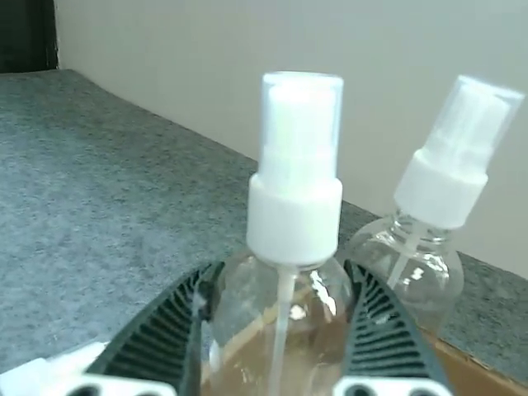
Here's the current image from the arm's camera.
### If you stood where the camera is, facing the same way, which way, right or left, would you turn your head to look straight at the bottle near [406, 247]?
Right

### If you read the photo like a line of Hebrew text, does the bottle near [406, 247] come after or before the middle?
Before

